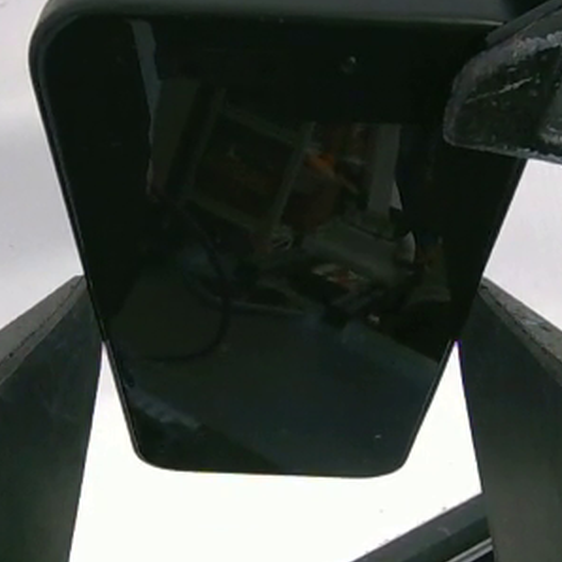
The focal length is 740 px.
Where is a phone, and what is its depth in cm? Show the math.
Pixel: (285, 232)
Edge pixels: (71, 220), (495, 237)
Apparent size = √((495 − 71)² + (237 − 220)²) = 424 px
Real size ≈ 6.8 cm
Depth = focal length × real size / apparent size = 740 × 6.8 / 424 = 11.9 cm
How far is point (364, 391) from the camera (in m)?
0.157
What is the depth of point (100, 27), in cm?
9.1
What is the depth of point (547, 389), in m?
0.097
